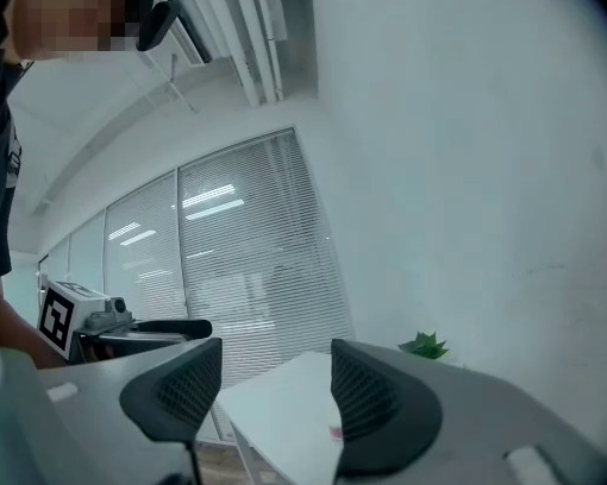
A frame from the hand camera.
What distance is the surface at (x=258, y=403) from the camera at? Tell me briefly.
From the viewpoint of this photo, the surface at (x=258, y=403) is 530 millimeters away.

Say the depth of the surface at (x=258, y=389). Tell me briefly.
Seen from the camera, the surface at (x=258, y=389) lies at a depth of 640 millimeters.

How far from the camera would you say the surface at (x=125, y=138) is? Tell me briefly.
The surface at (x=125, y=138) lies at roughly 1574 millimeters from the camera.

